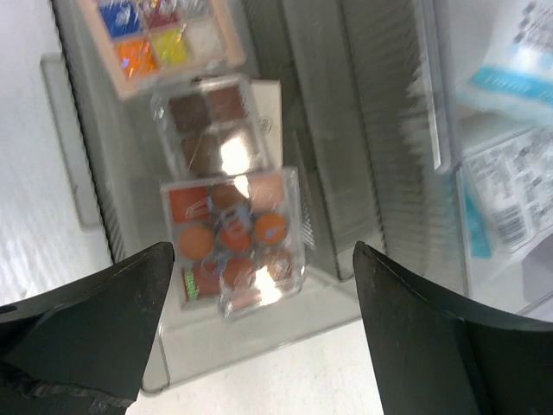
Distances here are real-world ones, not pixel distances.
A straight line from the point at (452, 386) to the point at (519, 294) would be 14 cm long.
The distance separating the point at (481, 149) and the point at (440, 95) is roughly 5 cm.
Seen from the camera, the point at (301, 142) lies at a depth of 23 cm.
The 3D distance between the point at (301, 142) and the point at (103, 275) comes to 16 cm.
